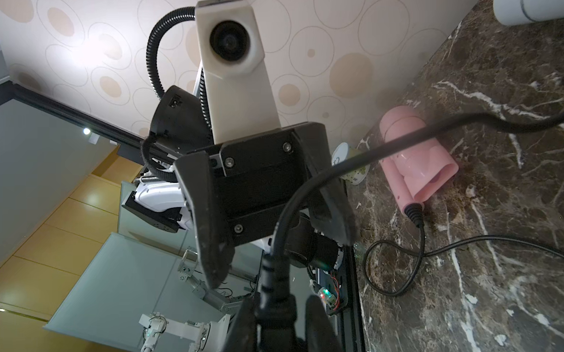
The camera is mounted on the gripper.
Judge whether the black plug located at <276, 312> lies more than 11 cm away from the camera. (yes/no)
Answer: no
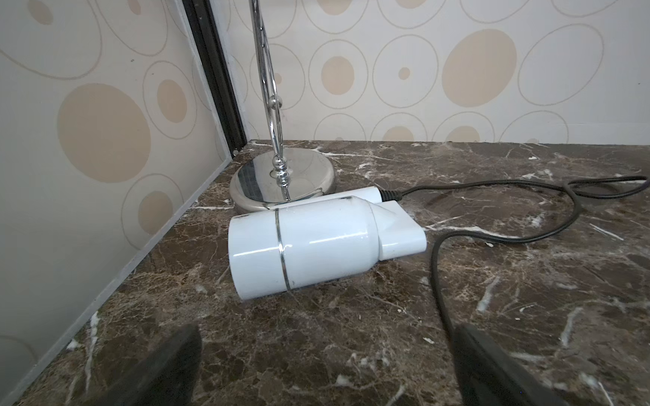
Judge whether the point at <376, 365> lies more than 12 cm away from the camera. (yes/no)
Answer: yes
